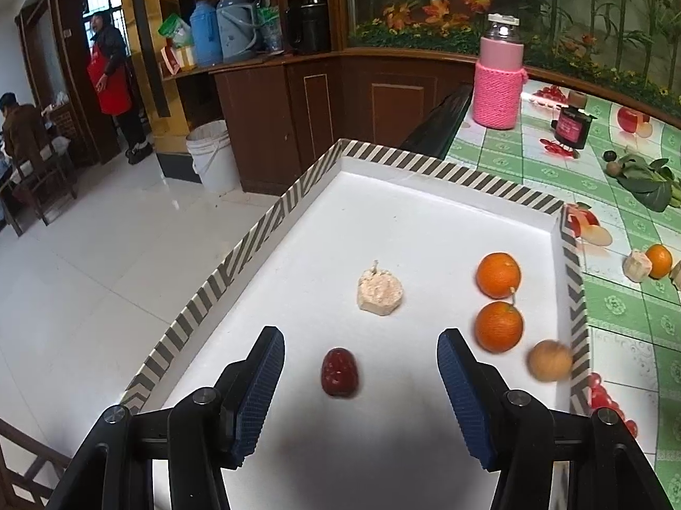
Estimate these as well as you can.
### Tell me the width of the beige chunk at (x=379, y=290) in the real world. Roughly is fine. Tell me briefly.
I'd estimate 0.03 m.

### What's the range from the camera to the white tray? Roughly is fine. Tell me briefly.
Close to 0.13 m.

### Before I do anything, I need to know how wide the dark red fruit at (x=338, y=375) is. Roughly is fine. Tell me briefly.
Probably around 0.02 m.

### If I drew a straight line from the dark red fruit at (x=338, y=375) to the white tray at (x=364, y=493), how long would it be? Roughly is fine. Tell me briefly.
About 0.07 m, straight-line.

